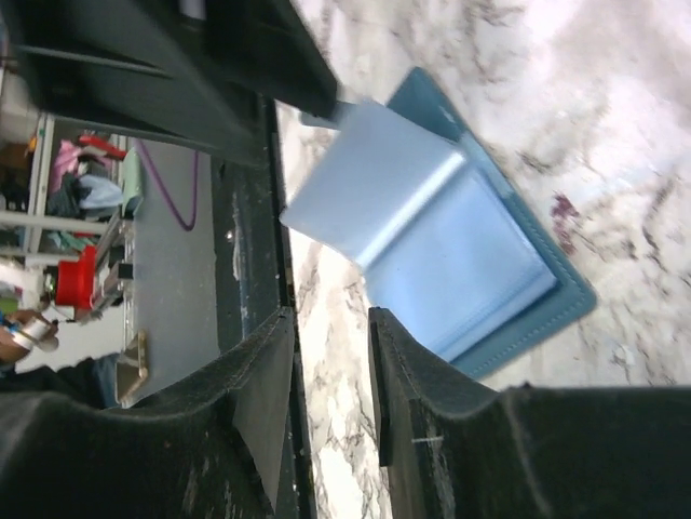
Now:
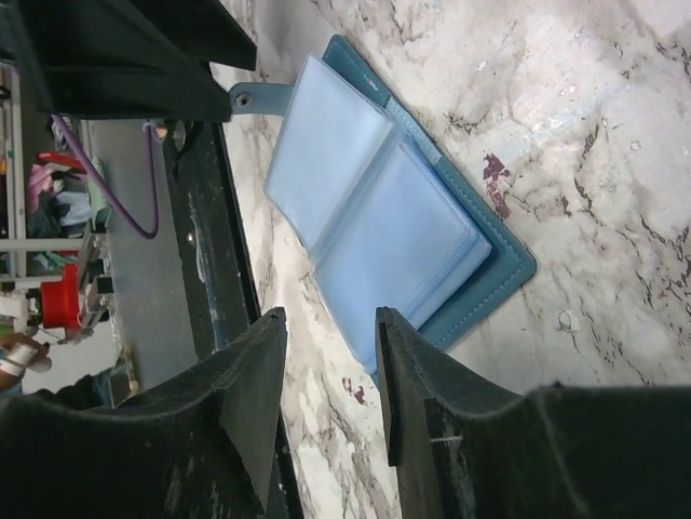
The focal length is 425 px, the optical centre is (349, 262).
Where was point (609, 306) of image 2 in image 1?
[666, 346]
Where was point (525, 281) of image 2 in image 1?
[583, 314]
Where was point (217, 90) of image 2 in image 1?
moved
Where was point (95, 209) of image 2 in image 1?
[127, 195]
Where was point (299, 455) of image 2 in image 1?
[320, 458]
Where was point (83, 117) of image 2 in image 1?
moved
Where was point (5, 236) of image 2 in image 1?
[24, 211]
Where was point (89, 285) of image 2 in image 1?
[106, 269]
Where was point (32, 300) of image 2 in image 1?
[48, 276]
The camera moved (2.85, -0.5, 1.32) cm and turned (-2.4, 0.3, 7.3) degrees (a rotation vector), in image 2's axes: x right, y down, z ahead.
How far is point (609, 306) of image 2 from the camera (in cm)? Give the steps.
In image 1: (666, 346)
Lens distortion: small
Corrected for the turn = (666, 346) rotated by (2.4, -0.3, -7.3) degrees = (668, 287)
Disparity in x = 668 - 609 = 59 px
Pixels from centre = 668 - 349 = 319 px
Depth = (focal length * move right - pixels from centre * move ahead) / disparity = (425 * 2.85 - 319 * 1.32) / 59 = (1211.25 - 421.08) / 59 = 790.17 / 59 = 13.4 cm
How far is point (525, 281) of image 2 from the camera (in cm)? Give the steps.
In image 1: (583, 314)
Lens distortion: small
Corrected for the turn = (583, 314) rotated by (2.4, -0.3, -7.3) degrees = (583, 266)
Disparity in x = 583 - 525 = 58 px
Pixels from centre = 583 - 349 = 234 px
Depth = (focal length * move right - pixels from centre * move ahead) / disparity = (425 * 2.85 - 234 * 1.32) / 58 = (1211.25 - 308.88) / 58 = 902.37 / 58 = 15.6 cm
